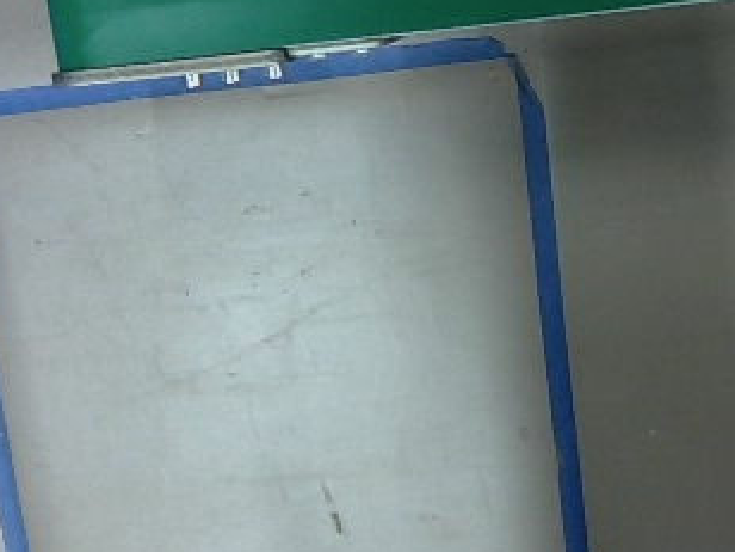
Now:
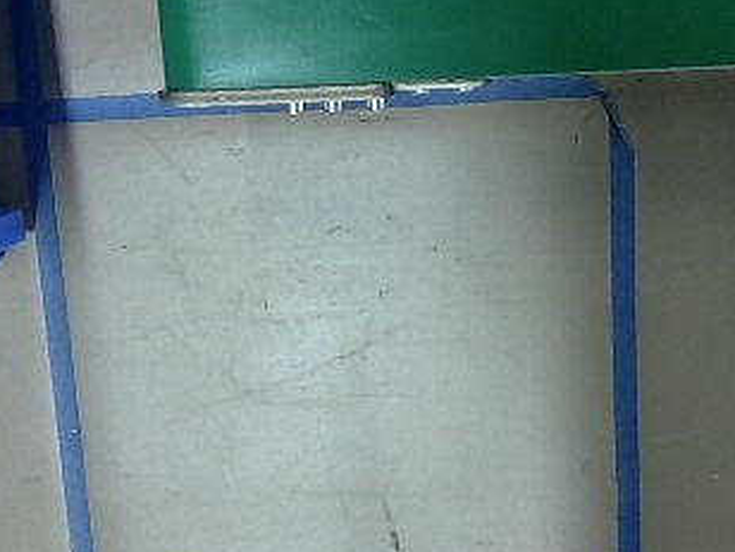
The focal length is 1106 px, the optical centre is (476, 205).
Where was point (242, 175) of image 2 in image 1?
[153, 161]
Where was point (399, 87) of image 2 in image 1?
[296, 52]
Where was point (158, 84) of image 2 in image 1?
[53, 68]
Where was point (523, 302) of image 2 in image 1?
[447, 270]
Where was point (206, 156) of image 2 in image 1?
[115, 144]
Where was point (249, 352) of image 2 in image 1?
[173, 341]
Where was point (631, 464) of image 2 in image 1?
[567, 426]
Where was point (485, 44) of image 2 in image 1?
[378, 3]
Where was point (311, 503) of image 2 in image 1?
[248, 490]
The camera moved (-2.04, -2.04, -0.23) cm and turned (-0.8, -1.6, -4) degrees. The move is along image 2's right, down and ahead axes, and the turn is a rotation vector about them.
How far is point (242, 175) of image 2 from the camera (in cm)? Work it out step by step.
Match in image 1: (153, 161)
Lens distortion: small
Without the rotation = (153, 161) rotated by (0.8, 1.6, 4) degrees = (190, 125)
Parallax in x = 190 − 242 = -52 px
Pixels from centre = 190 − 476 = -286 px
Depth = (focal length × move right − pixels from centre × move ahead) / parallax = (1106 × (-2.04) − (-286) × (-0.23)) / (-52) = (-2256.24 − 65.78) / (-52) = -2322.02 / (-52) = 44.7 cm
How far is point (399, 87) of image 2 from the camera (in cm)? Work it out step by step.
Match in image 1: (296, 52)
Lens distortion: small
Without the rotation = (296, 52) rotated by (0.8, 1.6, 4) degrees = (339, 26)
Parallax in y = 26 − 87 = -61 px
Pixels from centre = 26 − 205 = -179 px
Depth = (focal length × move down − pixels from centre × move ahead) / parallax = (1106 × (-2.04) − (-179) × (-0.23)) / (-61) = (-2256.24 − 41.17) / (-61) = -2297.41 / (-61) = 37.7 cm
